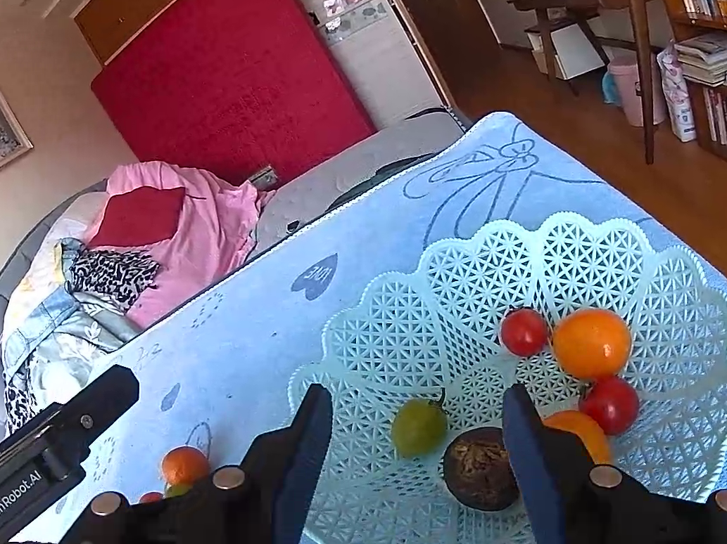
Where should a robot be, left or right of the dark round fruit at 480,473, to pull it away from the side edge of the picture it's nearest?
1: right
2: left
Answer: 2
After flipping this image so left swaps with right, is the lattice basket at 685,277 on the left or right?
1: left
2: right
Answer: 1
